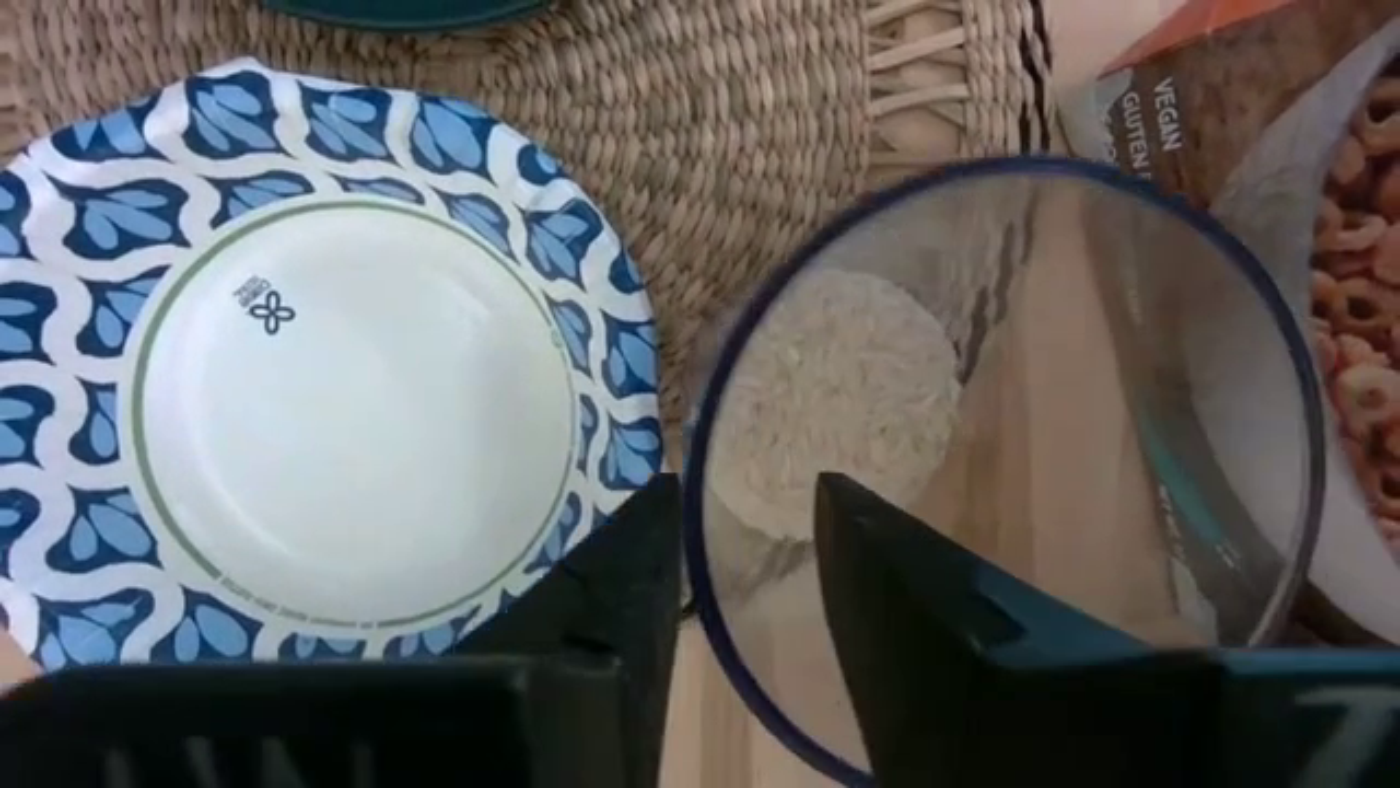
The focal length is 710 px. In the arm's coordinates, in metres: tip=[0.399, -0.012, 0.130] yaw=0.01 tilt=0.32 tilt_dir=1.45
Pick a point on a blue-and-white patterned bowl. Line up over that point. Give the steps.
Blue-and-white patterned bowl: at (259, 145)
Spot straight below the gripper: (737, 471)
Gap right in the image ≈ -0.117 m
Gap up in the image ≈ 0.079 m
Image right, in the arm's axes = (cos(yaw), sin(yaw)) = (cos(0.01), sin(0.01)) = (1.000, 0.010)
Image up, in the arm's axes = (-sin(yaw), cos(yaw)) = (-0.010, 1.000)
Move = gap right × image right + gap up × image up = -0.117 × (1.000, 0.010) + 0.079 × (-0.010, 1.000) = (-0.118, 0.078) m
Goal = tip + move = (0.399, -0.012) + (-0.118, 0.078) = (0.281, 0.066) m
Distance to move = √((-0.118)² + 0.078²) = 0.141 m
Lined up already (within 0.02 m)? 0.141 ≥ 0.02, so no
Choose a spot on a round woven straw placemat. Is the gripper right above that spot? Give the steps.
Round woven straw placemat: at (727, 110)
Spot straight below the gripper: (737, 471)
Gap right in the image ≈ 0.003 m
Gap up in the image ≈ 0.103 m
Image right, in the arm's axes = (cos(yaw), sin(yaw)) = (cos(0.01), sin(0.01)) = (1.000, 0.010)
Image up, in the arm's axes = (-sin(yaw), cos(yaw)) = (-0.010, 1.000)
Move = gap right × image right + gap up × image up = 0.003 × (1.000, 0.010) + 0.103 × (-0.010, 1.000) = (0.002, 0.103) m
Goal = tip + move = (0.399, -0.012) + (0.002, 0.103) = (0.401, 0.091) m
Distance to move = √(0.002² + 0.103²) = 0.103 m
Lined up (within 0.02 m)? 0.103 ≥ 0.02, so no
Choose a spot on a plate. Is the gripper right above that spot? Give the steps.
Plate: at (329, 331)
Spot straight below the gripper: (737, 471)
Gap right in the image ≈ -0.118 m
Gap up in the image ≈ 0.034 m
Image right, in the arm's axes = (cos(yaw), sin(yaw)) = (cos(0.01), sin(0.01)) = (1.000, 0.010)
Image up, in the arm's axes = (-sin(yaw), cos(yaw)) = (-0.010, 1.000)
Move = gap right × image right + gap up × image up = -0.118 × (1.000, 0.010) + 0.034 × (-0.010, 1.000) = (-0.118, 0.033) m
Goal = tip + move = (0.399, -0.012) + (-0.118, 0.033) = (0.281, 0.021) m
Distance to move = √((-0.118)² + 0.033²) = 0.123 m
Lined up (within 0.02 m)? 0.123 ≥ 0.02, so no
